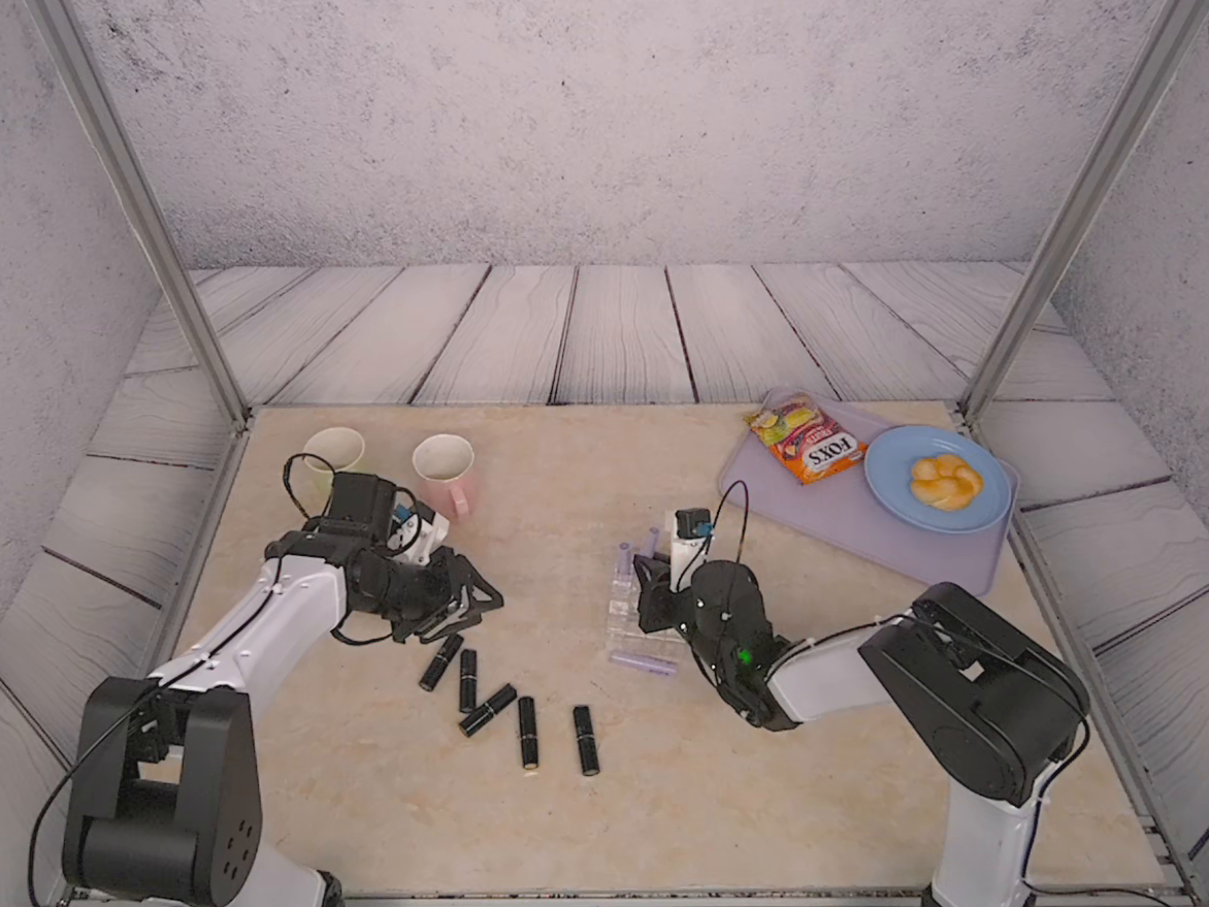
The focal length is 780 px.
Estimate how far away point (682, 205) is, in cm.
101.3
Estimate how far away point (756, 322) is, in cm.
115.1
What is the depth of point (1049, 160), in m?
0.963
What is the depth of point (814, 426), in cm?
115.6
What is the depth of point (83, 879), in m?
0.449
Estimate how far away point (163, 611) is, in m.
1.060
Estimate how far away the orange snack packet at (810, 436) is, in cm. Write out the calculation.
Opposite edges: (780, 400), (840, 471)
Actual span ≈ 14.1 cm
Apparent span = √((840 - 780)² + (471 - 400)²) = 93 px
Distance = focal length · actual span / apparent span = 780 · 14.1 / 93 = 118.3 cm
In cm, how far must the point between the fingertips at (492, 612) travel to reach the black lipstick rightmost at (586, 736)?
17.8
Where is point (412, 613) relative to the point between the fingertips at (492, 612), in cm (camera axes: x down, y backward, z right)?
-1.6, 9.0, -7.2
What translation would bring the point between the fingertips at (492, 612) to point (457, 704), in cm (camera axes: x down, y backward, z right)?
11.8, -5.1, -4.6
